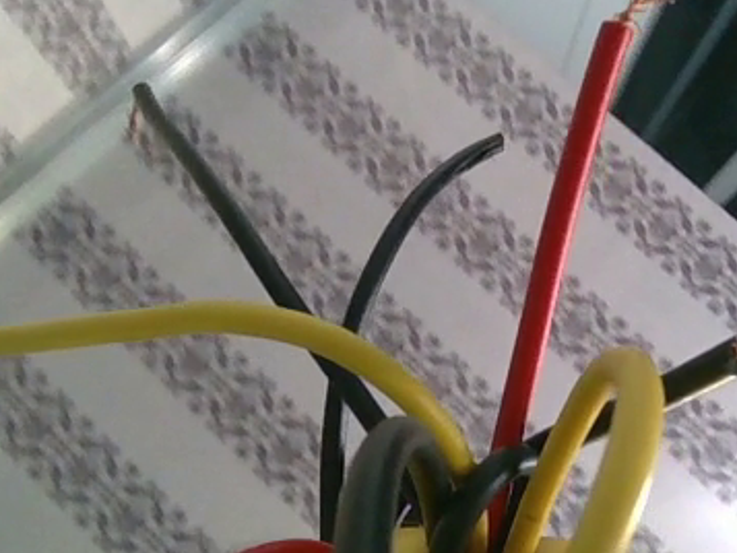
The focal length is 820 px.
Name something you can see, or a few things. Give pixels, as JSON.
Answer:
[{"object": "red cable", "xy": [552, 277]}]

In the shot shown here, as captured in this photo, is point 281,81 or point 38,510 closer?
point 38,510

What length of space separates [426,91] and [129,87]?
11.32 inches

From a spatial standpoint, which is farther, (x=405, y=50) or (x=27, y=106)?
(x=405, y=50)

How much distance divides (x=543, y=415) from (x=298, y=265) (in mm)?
272

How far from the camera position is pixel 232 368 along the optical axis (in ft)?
2.518

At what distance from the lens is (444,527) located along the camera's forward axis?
9.3 cm

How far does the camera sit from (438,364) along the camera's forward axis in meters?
0.758

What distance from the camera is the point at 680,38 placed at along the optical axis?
254.6cm

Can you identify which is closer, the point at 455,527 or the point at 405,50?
the point at 455,527

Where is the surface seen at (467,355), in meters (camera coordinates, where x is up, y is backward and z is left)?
(-0.075, -0.759, -0.094)

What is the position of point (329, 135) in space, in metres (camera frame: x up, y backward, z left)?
(0.141, -0.821, 0.037)

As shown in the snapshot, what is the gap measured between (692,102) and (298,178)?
8.121ft

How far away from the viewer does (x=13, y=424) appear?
764 millimetres

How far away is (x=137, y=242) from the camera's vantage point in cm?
80.1

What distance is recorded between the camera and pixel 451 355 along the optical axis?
2.493 feet

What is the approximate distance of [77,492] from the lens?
0.746 metres

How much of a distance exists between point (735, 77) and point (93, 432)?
2.558 m
